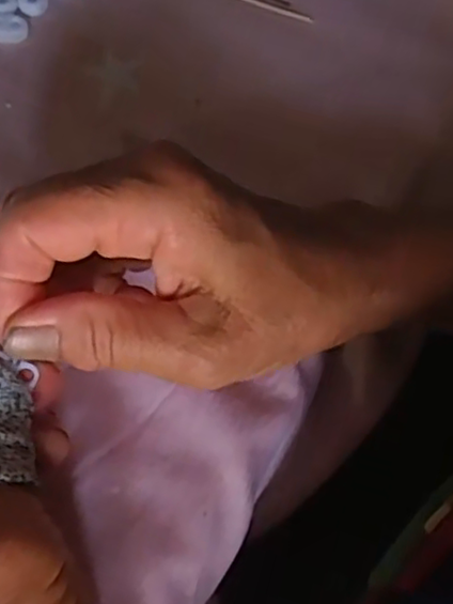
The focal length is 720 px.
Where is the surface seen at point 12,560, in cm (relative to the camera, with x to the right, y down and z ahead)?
(-5.3, 6.4, 17.3)

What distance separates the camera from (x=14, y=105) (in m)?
0.33

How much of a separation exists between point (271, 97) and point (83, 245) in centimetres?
17.7

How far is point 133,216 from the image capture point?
0.676ft

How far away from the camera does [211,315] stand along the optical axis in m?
0.22

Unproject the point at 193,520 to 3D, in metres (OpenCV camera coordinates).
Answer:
(-0.012, 0.077, 0.255)

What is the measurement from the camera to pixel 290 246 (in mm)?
229

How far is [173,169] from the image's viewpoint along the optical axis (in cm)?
21.0

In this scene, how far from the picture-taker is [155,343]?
0.22 metres

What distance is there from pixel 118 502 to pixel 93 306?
81 millimetres

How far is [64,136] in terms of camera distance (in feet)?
1.07

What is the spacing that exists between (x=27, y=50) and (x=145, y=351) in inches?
7.99

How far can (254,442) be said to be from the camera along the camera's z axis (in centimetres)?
27.1

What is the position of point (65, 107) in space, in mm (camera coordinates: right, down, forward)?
(-76, -91, 335)

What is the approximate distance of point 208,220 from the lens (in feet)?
0.69

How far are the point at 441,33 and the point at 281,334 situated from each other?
0.23 meters

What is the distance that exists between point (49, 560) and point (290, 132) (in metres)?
0.23
